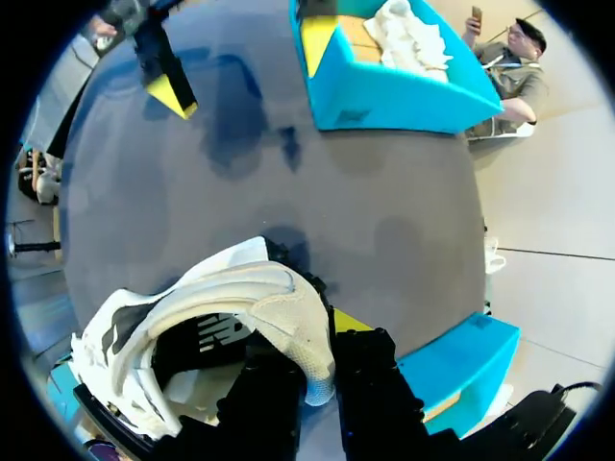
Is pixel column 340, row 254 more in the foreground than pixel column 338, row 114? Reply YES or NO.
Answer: NO
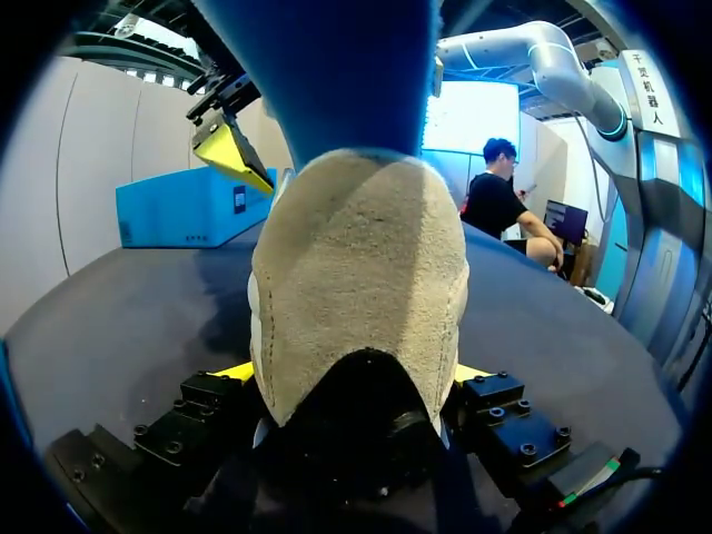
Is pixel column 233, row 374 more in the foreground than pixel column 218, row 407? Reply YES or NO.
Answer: NO
